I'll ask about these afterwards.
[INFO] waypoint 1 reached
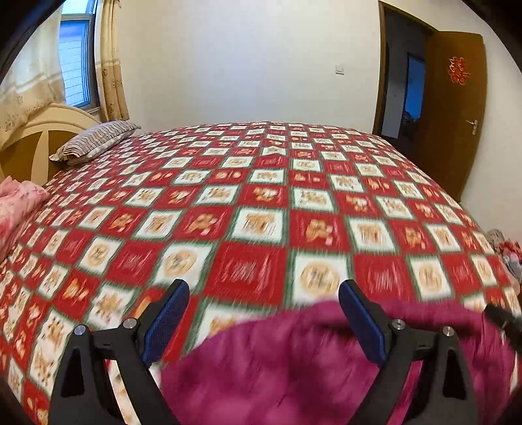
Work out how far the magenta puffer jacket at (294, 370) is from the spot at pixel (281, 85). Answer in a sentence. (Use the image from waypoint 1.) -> The distance of the magenta puffer jacket at (294, 370) from the spot at pixel (281, 85) is about 196.6 cm.
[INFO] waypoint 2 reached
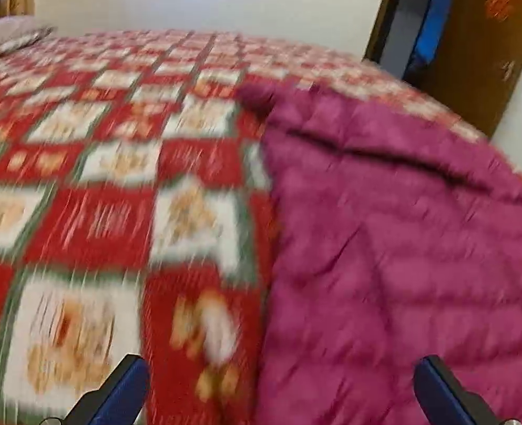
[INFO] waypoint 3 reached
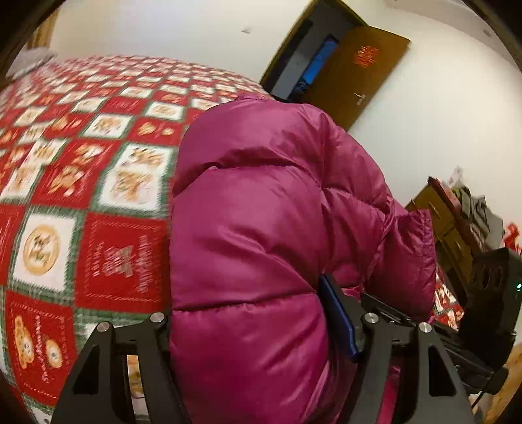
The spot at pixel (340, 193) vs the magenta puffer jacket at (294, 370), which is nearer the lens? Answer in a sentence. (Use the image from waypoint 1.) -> Of the magenta puffer jacket at (294, 370) and the spot at pixel (340, 193), the one nearer the lens is the magenta puffer jacket at (294, 370).
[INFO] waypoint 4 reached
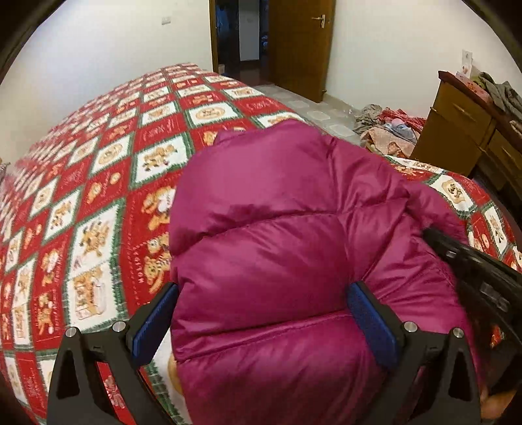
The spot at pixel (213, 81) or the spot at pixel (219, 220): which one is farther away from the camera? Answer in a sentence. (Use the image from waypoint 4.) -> Between the spot at pixel (213, 81) and the spot at pixel (219, 220), the one lying at greater depth is the spot at pixel (213, 81).
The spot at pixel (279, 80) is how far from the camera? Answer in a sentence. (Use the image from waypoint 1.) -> The picture puts the spot at pixel (279, 80) at a depth of 148.4 cm.
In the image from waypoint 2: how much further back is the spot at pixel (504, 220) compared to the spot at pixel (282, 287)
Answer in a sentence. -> Subtracting the depth of the spot at pixel (282, 287) from that of the spot at pixel (504, 220) gives 12.9 cm.
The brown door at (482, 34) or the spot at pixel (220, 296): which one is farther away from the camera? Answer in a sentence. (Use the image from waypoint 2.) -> Between the brown door at (482, 34) and the spot at pixel (220, 296), the more distant from the lens is the brown door at (482, 34).
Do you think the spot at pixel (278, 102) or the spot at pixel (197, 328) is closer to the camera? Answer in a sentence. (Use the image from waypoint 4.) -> Between the spot at pixel (278, 102) and the spot at pixel (197, 328), the lens is nearest to the spot at pixel (197, 328).
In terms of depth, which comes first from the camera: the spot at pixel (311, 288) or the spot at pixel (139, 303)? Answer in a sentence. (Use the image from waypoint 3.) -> Of the spot at pixel (311, 288) and the spot at pixel (139, 303), the lower depth value goes to the spot at pixel (311, 288).
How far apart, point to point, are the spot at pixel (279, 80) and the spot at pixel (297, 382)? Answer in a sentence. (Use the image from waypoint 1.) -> The segment joining the spot at pixel (279, 80) and the spot at pixel (297, 382) has a length of 198.1 cm.
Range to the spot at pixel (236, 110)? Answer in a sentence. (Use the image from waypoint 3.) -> From where the picture was taken, the spot at pixel (236, 110) is about 11.6 cm away.
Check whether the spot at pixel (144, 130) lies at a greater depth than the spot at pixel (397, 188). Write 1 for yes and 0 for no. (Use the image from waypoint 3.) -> 0
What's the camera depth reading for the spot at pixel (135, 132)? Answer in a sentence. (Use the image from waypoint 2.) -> The camera's distance to the spot at pixel (135, 132) comes out to 32.2 cm.
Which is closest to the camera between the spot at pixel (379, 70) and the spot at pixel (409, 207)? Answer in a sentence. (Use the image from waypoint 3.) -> Comparing the spot at pixel (379, 70) and the spot at pixel (409, 207), the smaller distance from the camera belongs to the spot at pixel (409, 207).
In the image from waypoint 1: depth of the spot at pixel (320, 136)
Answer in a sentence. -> From where the picture was taken, the spot at pixel (320, 136) is about 78.7 cm away.
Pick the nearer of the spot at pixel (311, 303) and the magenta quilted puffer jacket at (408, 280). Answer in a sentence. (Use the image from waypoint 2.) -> Between the spot at pixel (311, 303) and the magenta quilted puffer jacket at (408, 280), the one that comes first in depth is the spot at pixel (311, 303).
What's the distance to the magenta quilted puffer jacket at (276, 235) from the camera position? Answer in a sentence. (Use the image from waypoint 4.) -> The estimated depth of the magenta quilted puffer jacket at (276, 235) from the camera is 8.8 cm.
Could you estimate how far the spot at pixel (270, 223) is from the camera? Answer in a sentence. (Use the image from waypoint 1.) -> The range from the camera to the spot at pixel (270, 223) is 32.3 cm.
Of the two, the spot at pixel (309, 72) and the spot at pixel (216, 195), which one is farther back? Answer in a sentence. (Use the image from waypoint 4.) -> Looking at the spot at pixel (309, 72) and the spot at pixel (216, 195), the one further back is the spot at pixel (309, 72).
